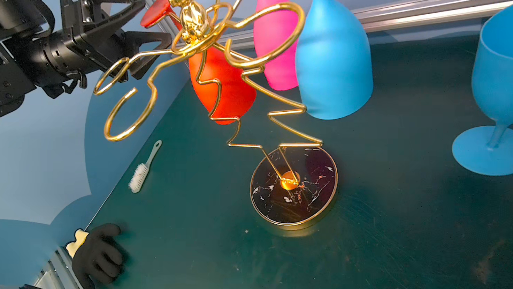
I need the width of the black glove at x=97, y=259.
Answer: 12.3 cm.
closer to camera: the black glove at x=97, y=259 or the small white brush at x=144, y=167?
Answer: The black glove.
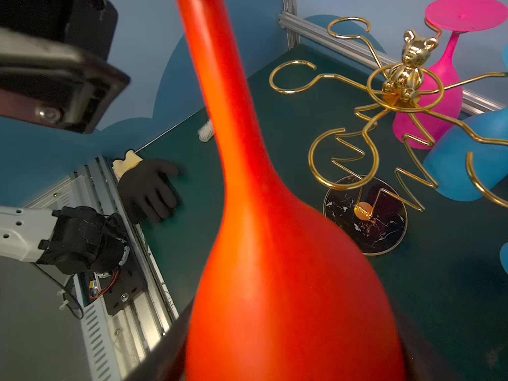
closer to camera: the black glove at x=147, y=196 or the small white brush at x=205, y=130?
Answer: The black glove.
